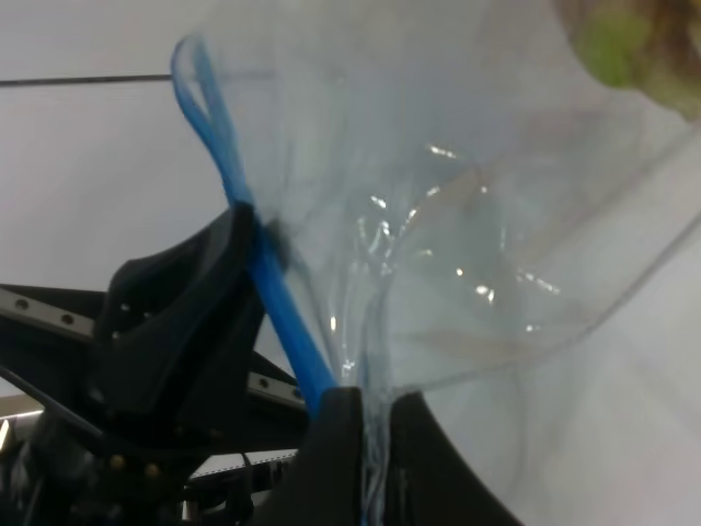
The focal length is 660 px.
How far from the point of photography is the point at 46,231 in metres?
0.729

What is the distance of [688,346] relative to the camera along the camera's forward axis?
23.1 centimetres

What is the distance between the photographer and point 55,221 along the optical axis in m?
0.723

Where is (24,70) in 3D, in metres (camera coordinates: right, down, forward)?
(-0.305, -0.186, 0.630)

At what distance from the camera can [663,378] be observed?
0.807 ft

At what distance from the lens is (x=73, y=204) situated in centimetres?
71.4

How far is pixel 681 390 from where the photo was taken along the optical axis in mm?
238

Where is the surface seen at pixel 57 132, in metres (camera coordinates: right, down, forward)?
(-0.290, -0.136, 0.666)

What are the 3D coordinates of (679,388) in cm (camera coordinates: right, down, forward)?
(11.9, 4.3, 23.9)

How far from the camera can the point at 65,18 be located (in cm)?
61.4

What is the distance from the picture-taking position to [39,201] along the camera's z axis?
27.81 inches

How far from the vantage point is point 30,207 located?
0.709 m
